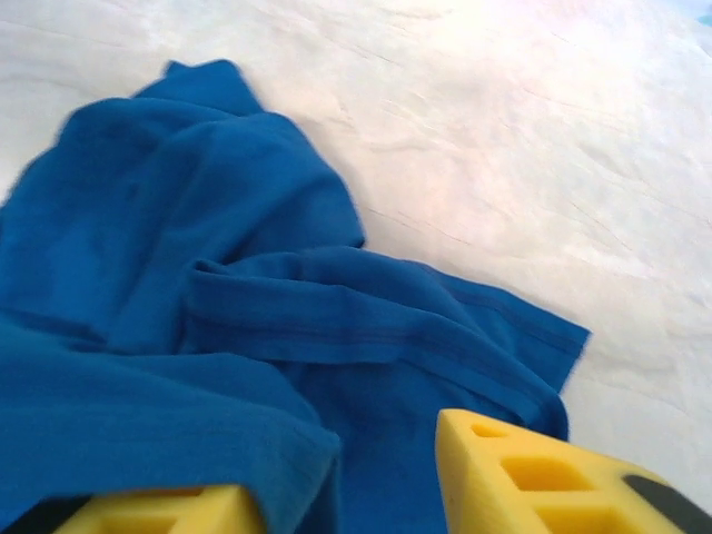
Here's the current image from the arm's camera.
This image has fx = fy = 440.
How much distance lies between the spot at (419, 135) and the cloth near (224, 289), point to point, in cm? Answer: 19.5
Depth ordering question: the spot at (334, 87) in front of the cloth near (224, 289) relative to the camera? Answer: No.
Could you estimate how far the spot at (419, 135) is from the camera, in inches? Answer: 12.5
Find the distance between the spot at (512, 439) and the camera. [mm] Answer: 75
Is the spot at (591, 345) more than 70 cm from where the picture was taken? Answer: No.
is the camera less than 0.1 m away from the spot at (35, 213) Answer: No.
